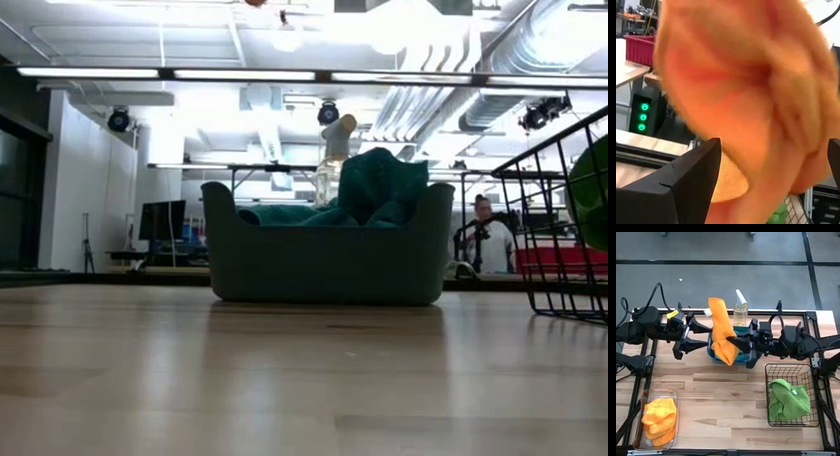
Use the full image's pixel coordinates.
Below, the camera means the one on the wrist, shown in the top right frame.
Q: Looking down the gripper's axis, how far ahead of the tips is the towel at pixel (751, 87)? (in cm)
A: About 3.3 centimeters along the axis.
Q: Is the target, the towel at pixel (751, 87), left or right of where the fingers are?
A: Left!
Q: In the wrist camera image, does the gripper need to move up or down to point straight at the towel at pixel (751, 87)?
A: Shift up.
